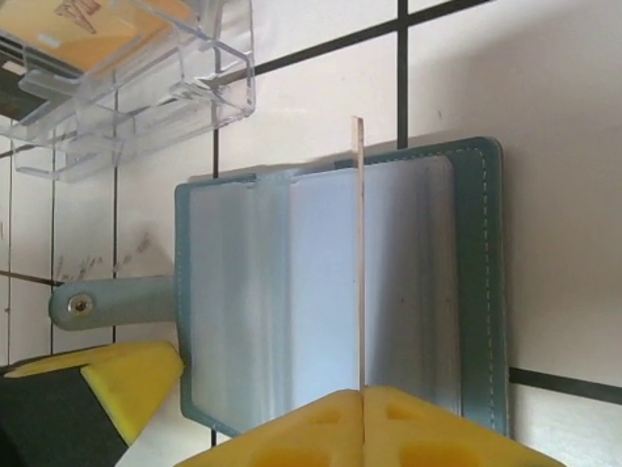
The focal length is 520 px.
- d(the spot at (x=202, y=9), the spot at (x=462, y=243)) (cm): 17
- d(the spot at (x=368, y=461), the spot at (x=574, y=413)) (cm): 8
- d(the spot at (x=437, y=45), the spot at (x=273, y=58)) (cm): 7
